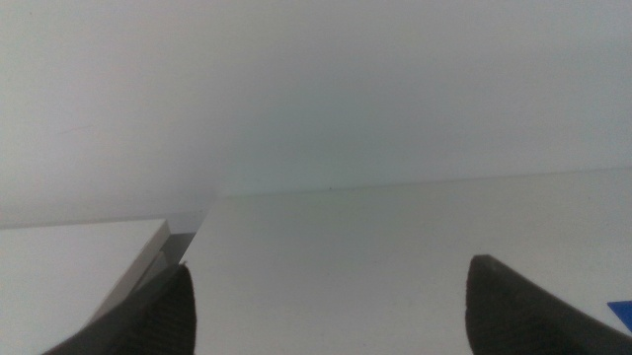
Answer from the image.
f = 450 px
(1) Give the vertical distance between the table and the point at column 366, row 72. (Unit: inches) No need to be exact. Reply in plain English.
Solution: Its height is 7 in.
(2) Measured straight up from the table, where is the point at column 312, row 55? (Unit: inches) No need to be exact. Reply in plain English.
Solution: It's 8 in up.
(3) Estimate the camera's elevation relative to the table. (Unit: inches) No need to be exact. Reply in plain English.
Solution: It's 11 in up.
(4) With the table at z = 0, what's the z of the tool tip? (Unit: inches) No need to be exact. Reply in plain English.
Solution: I'd estimate 8 in.
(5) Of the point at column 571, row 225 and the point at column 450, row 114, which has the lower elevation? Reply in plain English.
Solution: The point at column 571, row 225 is lower.
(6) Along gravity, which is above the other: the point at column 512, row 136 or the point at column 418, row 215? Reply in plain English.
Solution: It's the point at column 512, row 136.
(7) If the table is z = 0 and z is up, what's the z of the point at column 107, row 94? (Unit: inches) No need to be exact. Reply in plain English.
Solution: Its height is 7 in.
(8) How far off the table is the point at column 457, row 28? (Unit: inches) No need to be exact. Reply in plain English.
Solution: It's 8 in up.
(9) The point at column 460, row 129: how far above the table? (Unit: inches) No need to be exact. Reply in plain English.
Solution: Its height is 3 in.
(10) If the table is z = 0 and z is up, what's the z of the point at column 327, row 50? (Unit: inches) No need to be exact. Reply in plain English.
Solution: It's 8 in up.
